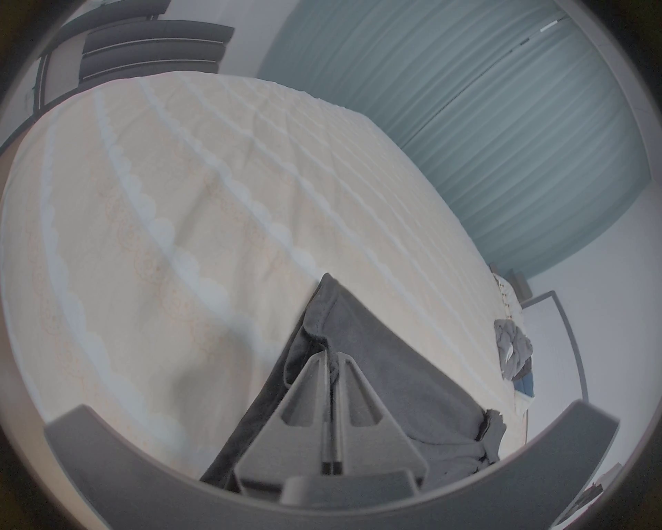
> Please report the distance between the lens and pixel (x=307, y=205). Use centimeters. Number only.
18.6
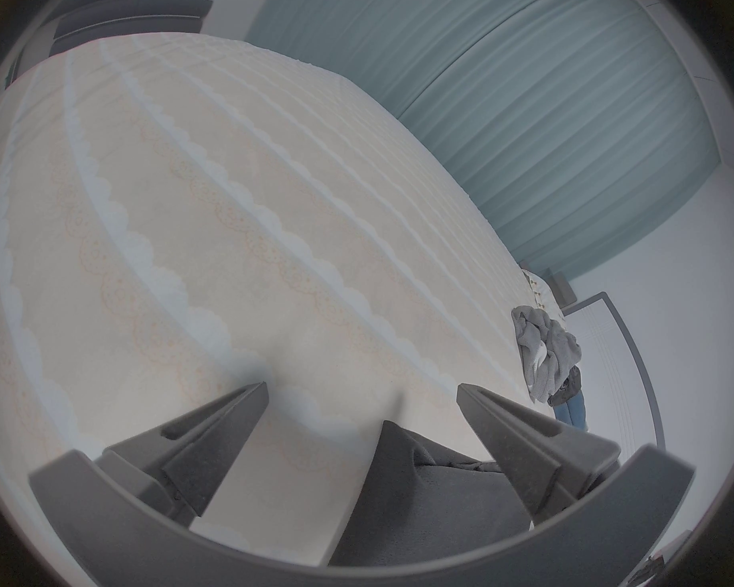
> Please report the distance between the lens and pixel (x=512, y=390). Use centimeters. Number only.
26.6
